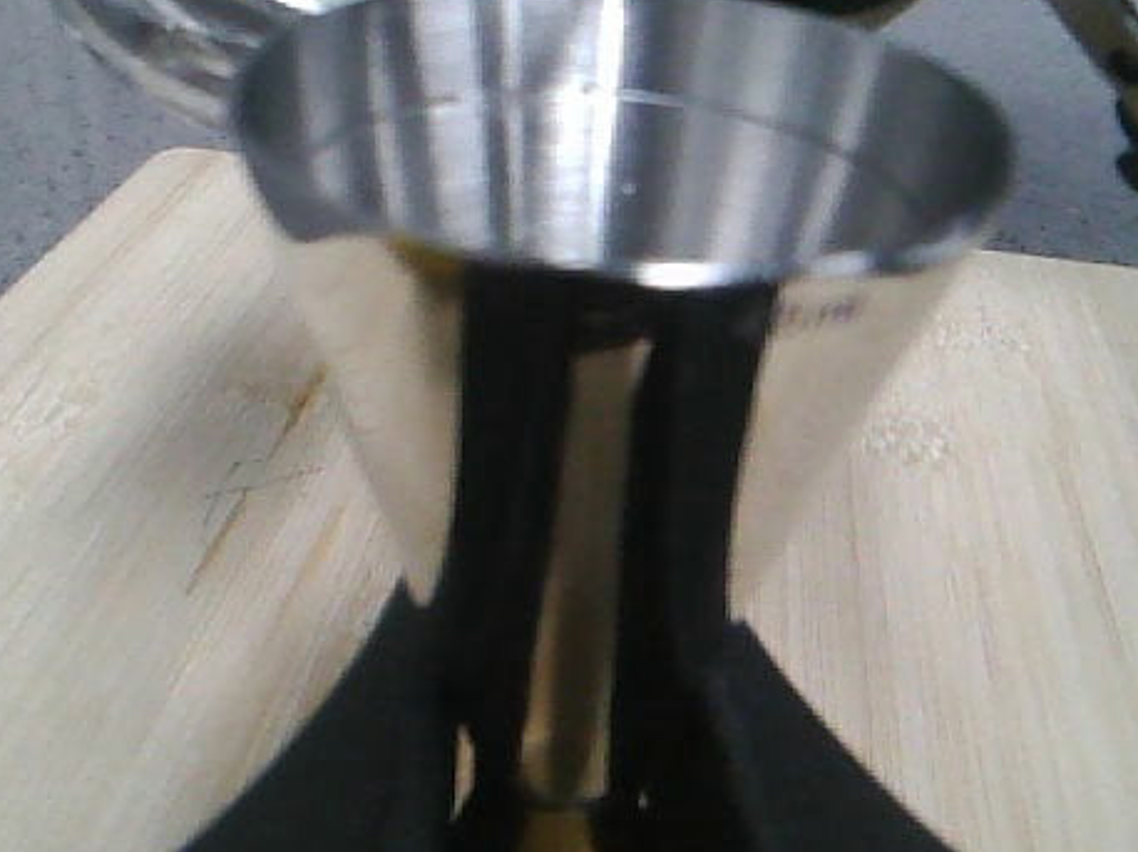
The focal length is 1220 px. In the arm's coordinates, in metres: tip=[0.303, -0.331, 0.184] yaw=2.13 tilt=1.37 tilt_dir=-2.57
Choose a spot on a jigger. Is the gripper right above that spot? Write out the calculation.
Jigger: pixel (627, 232)
Spot straight below the gripper: (561, 661)
Offset right in the image ≈ 0.004 m
Offset up in the image ≈ 0.010 m
Image right, in the arm's axes = (cos(yaw), sin(yaw)) = (cos(2.13), sin(2.13)) = (-0.531, 0.848)
Image up, in the arm's axes = (-sin(yaw), cos(yaw)) = (-0.848, -0.531)
Move = offset right × image right + offset up × image up = 0.004 × (-0.531, 0.848) + 0.010 × (-0.848, -0.531) = (-0.011, -0.002) m
Target = tip + move = (0.303, -0.331) + (-0.011, -0.002) = (0.292, -0.333) m
Length of the move = √((-0.011)² + (-0.002)²) = 0.011 m
Lined up (within 0.02 m)? 0.011 < 0.02, so yes
